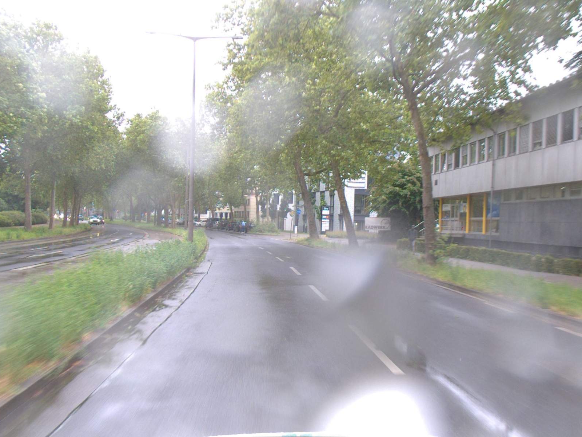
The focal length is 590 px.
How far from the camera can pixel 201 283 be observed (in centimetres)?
1567

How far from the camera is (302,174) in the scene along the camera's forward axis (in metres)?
47.4

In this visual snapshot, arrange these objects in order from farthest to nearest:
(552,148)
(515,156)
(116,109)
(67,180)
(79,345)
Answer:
(67,180) > (116,109) > (515,156) > (552,148) > (79,345)

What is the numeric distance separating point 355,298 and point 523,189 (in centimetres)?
2532

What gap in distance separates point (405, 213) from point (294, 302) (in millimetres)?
46182

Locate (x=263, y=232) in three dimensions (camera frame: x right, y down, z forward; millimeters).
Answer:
(-3528, 1731, 76699)

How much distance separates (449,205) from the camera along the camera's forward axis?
157 ft

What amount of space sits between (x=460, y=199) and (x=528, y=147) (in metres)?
12.3

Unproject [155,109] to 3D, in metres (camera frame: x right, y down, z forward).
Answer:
(-17.84, -13.71, 77.64)

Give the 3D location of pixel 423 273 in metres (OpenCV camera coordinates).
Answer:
(4.13, 1.63, 18.22)

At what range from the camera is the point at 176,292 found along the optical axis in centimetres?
1523

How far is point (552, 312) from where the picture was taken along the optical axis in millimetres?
10408

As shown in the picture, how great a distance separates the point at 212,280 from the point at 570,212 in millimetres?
21245

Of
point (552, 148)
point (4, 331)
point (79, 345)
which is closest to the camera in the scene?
point (4, 331)

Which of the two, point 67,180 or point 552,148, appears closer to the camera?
point 552,148

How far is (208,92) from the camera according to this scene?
155 feet

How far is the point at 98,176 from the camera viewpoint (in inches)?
2798

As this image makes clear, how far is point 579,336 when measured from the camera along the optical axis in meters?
8.64

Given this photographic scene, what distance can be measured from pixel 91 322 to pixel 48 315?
137 centimetres

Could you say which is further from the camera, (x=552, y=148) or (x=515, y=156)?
(x=515, y=156)

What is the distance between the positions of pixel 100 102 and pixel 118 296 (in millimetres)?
42797

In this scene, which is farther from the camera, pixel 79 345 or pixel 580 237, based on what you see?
pixel 580 237

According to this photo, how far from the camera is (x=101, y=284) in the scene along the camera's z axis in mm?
8369
